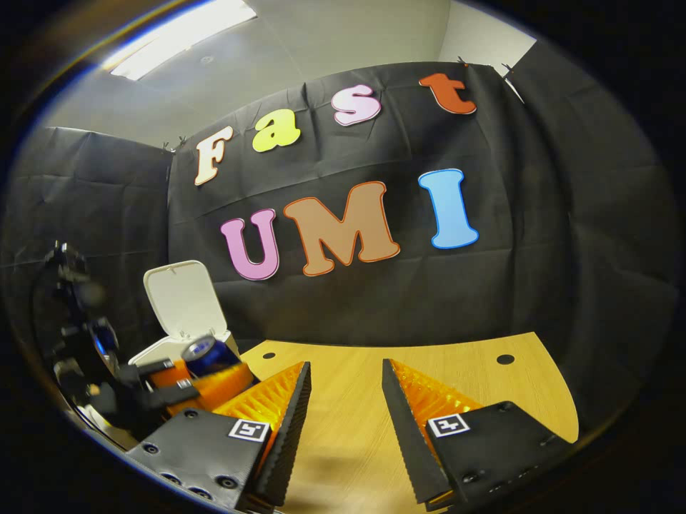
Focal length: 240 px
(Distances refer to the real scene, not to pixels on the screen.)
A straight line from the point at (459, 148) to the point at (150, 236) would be 1417 millimetres long.
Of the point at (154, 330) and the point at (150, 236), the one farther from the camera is the point at (150, 236).
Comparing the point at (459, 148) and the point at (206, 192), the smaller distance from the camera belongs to the point at (459, 148).
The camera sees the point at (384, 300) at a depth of 757 millimetres.
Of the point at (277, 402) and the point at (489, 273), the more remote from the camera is the point at (489, 273).
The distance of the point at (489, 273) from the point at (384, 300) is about 362 millimetres.
